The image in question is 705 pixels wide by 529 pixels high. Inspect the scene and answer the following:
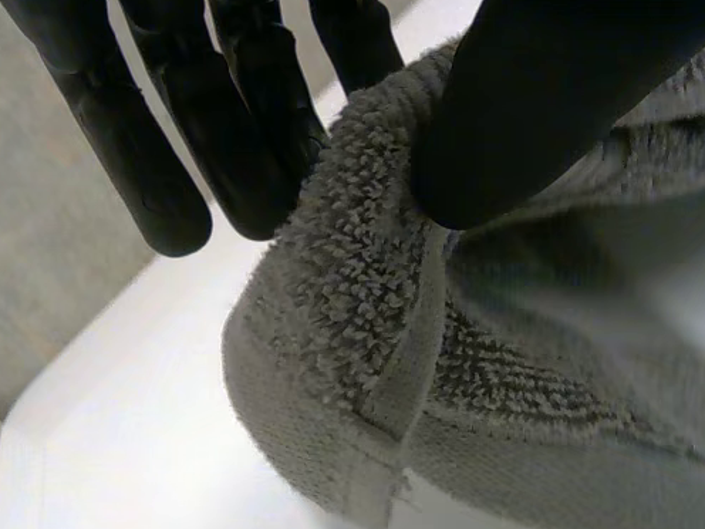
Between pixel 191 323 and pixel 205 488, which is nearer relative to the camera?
pixel 205 488

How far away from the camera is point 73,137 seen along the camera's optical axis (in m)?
0.549

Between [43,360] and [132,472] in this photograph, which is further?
[43,360]

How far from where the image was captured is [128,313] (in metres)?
0.541

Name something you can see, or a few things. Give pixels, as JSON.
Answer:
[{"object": "towel", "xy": [505, 370]}]

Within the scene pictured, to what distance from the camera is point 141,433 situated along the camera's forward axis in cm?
35.5

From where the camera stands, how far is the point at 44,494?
1.248 feet

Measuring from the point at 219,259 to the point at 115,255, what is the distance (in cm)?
18.5

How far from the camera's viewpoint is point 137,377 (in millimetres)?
420

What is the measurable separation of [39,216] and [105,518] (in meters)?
0.358

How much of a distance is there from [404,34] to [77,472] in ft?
1.732

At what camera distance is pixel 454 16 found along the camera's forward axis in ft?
1.799

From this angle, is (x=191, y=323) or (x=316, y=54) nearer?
(x=191, y=323)

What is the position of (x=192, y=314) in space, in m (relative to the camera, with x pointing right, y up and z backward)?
(-0.126, -0.040, -0.436)

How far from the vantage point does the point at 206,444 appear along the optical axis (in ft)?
0.990

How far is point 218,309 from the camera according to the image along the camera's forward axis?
0.411 meters

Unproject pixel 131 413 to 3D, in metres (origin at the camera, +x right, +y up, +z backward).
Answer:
(-0.154, -0.104, -0.383)

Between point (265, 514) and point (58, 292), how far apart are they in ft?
1.462
